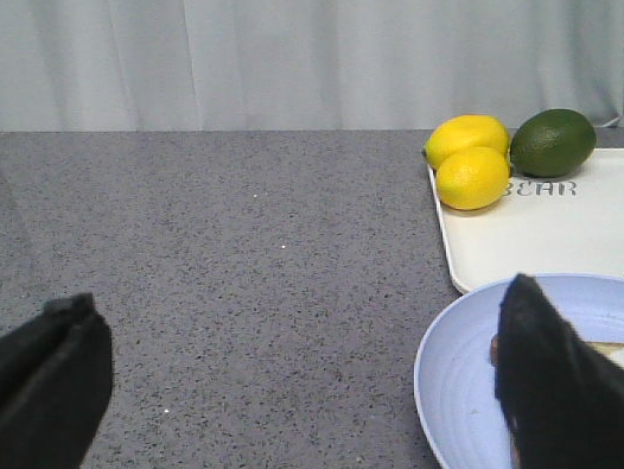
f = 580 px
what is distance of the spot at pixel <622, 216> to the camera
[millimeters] 529 mm
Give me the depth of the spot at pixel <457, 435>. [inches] 12.8 in
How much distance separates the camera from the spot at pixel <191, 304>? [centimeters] 45.0 cm
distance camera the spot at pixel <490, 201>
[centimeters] 53.3 cm
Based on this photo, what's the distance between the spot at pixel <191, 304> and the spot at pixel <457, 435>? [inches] 8.7 in
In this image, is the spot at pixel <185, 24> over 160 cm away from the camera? no
